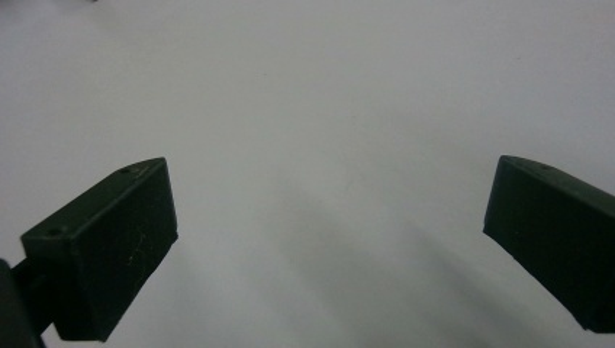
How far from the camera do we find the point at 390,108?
0.170 metres

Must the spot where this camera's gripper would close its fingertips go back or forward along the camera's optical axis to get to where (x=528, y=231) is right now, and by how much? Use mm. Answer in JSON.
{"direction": "back", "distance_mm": 36}

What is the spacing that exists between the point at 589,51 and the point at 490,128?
3.01 inches

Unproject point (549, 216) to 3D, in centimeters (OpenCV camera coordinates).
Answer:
(5.5, 1.0, 7.1)

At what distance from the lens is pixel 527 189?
7.6cm

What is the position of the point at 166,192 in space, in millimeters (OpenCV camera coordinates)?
(-38, 5, 84)

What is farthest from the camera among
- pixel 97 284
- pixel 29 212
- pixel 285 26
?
pixel 285 26

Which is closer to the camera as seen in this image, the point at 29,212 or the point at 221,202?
the point at 221,202

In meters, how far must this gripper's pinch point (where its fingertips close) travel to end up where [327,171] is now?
0.043

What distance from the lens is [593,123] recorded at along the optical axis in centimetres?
14.2

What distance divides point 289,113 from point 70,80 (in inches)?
7.71

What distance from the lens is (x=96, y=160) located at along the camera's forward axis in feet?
0.630

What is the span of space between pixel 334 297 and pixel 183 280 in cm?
6.7

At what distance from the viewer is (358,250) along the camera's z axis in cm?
13.0

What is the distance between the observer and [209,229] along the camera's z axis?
150mm

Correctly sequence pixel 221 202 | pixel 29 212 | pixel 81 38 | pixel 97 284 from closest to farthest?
pixel 97 284 → pixel 221 202 → pixel 29 212 → pixel 81 38

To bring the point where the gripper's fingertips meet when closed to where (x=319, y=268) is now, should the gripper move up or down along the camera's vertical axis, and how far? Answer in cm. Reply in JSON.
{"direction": "down", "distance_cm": 3.2}

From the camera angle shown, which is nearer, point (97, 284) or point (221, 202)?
point (97, 284)

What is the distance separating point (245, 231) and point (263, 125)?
6.5 centimetres

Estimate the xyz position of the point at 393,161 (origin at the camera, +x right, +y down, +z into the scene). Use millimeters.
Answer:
(42, -6, 151)

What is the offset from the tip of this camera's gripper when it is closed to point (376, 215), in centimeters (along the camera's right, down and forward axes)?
(2.1, 1.2, 2.5)

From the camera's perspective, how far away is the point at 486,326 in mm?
106

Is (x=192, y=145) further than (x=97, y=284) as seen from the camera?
Yes

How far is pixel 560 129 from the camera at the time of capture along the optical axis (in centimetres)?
14.3

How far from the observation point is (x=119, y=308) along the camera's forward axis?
6.5 cm

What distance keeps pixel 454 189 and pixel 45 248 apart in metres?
0.137

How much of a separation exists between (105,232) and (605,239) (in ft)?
0.318
